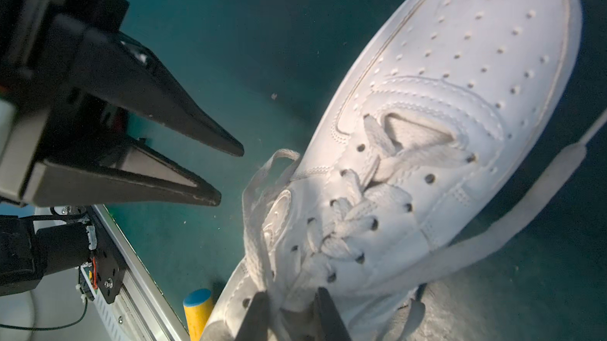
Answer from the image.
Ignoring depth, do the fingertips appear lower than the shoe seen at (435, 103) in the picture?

Yes.

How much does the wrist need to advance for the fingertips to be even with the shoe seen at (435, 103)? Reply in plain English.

0.033 metres from the fingertips.

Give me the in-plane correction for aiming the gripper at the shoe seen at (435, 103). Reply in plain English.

Move 0.057 metres to the right and 0.059 metres up to align with the shoe seen at (435, 103).

